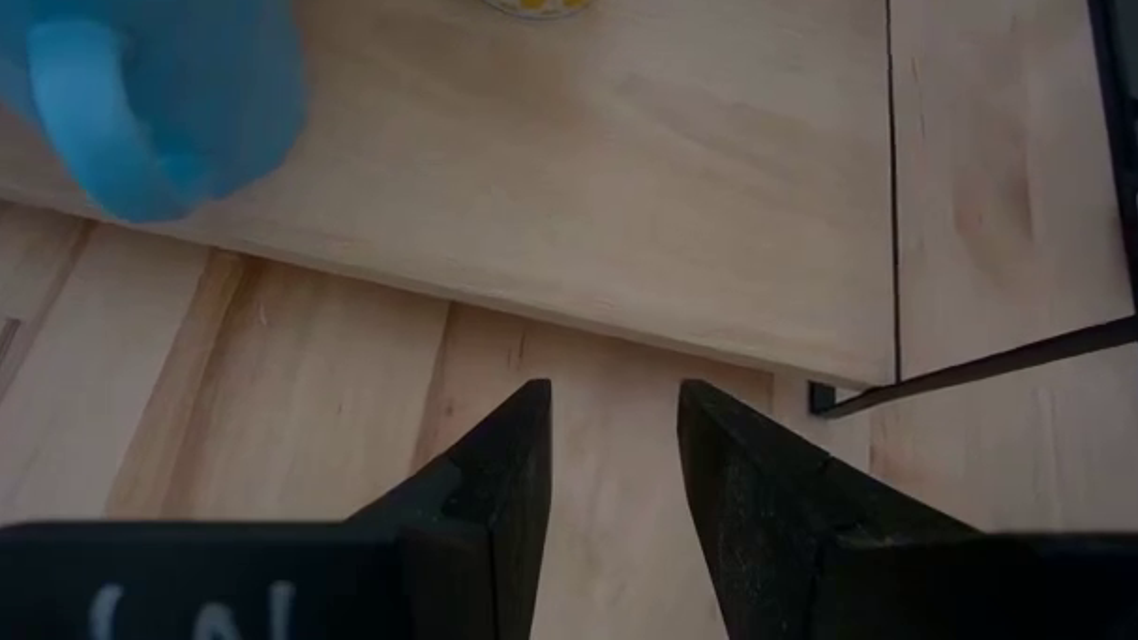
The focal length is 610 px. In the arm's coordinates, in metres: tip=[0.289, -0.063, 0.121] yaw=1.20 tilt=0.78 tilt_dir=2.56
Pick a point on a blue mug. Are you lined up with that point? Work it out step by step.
Blue mug: at (139, 55)
Going straight down, the gripper lands at: (529, 493)
Gap right in the picture ≈ -0.101 m
Gap up in the picture ≈ 0.071 m
Picture right, in the arm's axes = (cos(yaw), sin(yaw)) = (cos(1.20), sin(1.20)) = (0.362, 0.932)
Picture up, in the arm's axes = (-sin(yaw), cos(yaw)) = (-0.932, 0.362)
Move = gap right × picture right + gap up × picture up = -0.101 × (0.362, 0.932) + 0.071 × (-0.932, 0.362) = (-0.103, -0.068) m
New position = tip + move = (0.289, -0.063) + (-0.103, -0.068) = (0.186, -0.131) m
Distance to move = √((-0.103)² + (-0.068)²) = 0.123 m
Lined up (within 0.02 m)? 0.123 ≥ 0.02, so no
